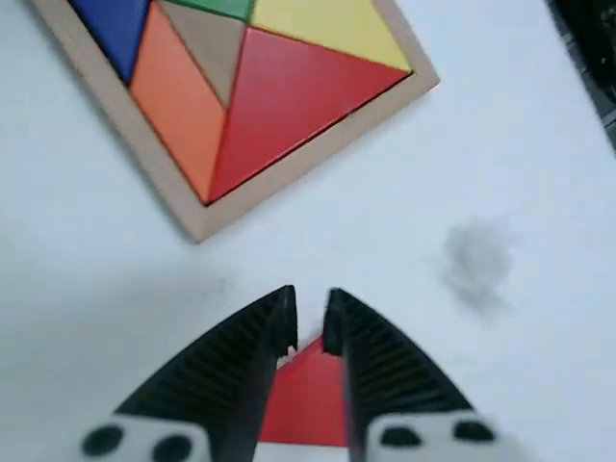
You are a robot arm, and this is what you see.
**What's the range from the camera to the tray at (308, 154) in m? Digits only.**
0.182

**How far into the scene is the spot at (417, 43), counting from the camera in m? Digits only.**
0.195

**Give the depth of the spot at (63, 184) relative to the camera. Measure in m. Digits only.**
0.163

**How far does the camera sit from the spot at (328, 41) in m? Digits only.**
0.185

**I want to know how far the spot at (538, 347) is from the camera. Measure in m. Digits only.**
0.224

